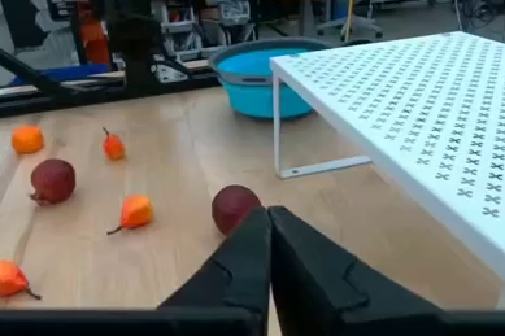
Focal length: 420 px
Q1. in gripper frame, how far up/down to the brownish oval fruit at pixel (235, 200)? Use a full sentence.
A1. The TCP, moving up or down in the gripper frame to center on the brownish oval fruit at pixel (235, 200), needs to go 121 mm down.

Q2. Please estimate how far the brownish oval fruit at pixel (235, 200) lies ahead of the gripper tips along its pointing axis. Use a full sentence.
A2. The forward distance from the fingertips along the gripper's pointing direction to the brownish oval fruit at pixel (235, 200) is 248 mm.

